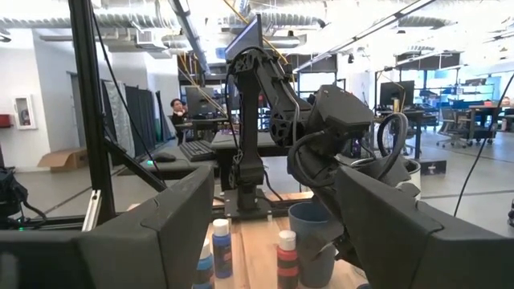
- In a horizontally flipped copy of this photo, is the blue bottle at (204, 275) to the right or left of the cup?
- Right
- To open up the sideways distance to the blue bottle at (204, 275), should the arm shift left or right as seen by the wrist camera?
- Right
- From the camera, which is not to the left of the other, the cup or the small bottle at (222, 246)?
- The cup
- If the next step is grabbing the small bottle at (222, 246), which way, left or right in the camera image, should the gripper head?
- Left
